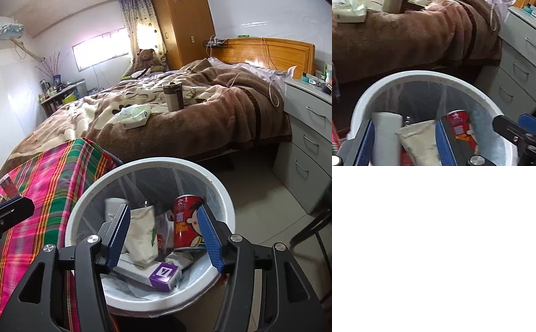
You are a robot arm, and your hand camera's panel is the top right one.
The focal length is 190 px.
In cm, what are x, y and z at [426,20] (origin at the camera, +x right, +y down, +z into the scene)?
(-2.4, -21.9, 65.9)

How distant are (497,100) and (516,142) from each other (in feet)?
2.883

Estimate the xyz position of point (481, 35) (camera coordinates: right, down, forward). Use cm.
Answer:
(21.7, -21.2, 83.8)

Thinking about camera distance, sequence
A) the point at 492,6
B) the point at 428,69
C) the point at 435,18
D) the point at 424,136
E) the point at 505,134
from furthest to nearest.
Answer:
the point at 492,6, the point at 428,69, the point at 435,18, the point at 424,136, the point at 505,134

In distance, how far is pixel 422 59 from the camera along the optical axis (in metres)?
0.691

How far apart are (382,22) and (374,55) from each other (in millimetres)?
108

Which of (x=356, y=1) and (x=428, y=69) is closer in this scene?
(x=356, y=1)

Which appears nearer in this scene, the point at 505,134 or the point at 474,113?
the point at 505,134

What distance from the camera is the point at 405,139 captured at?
279 mm

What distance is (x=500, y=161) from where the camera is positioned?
0.869ft

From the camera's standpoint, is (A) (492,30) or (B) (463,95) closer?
(B) (463,95)

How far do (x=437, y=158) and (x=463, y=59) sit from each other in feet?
2.139

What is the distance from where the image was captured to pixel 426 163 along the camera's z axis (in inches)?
10.39

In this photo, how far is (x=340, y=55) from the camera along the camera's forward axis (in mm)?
472

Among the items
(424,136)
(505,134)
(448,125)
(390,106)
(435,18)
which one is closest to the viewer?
(448,125)

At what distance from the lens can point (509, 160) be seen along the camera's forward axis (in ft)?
0.808

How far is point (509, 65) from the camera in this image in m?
0.900

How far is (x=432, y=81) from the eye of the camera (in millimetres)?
335

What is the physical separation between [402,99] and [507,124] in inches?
7.80

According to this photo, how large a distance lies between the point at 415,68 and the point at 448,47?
167 mm

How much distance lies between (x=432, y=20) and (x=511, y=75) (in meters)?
0.493

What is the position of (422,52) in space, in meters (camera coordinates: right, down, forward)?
(-0.040, -0.105, 0.666)

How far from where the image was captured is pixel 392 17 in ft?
1.948
